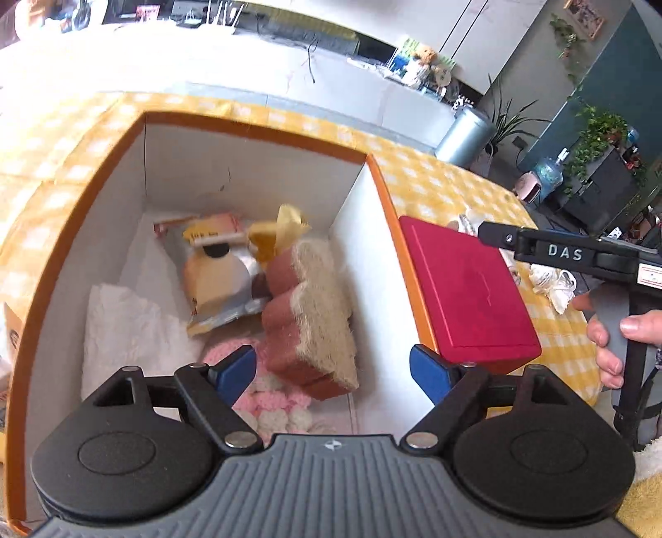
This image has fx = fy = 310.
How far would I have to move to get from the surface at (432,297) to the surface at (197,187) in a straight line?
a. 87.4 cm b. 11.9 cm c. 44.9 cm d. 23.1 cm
d.
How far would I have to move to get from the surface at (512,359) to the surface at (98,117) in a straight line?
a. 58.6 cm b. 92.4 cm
a.
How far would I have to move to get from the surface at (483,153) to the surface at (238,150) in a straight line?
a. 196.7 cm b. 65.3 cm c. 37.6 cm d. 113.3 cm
a.
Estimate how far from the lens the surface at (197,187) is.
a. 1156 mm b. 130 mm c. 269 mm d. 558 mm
c.
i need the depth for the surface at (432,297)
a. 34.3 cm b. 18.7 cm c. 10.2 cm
b.
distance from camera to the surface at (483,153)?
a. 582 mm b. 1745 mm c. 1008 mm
b.
